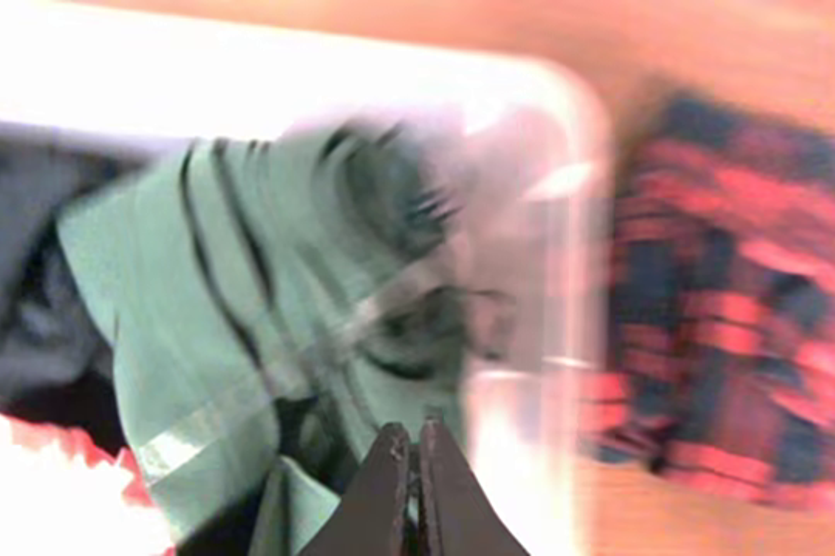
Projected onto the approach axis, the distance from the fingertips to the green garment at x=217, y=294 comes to 0.10 m.
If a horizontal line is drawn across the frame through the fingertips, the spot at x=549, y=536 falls below it.
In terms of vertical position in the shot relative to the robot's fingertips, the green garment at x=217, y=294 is further up.
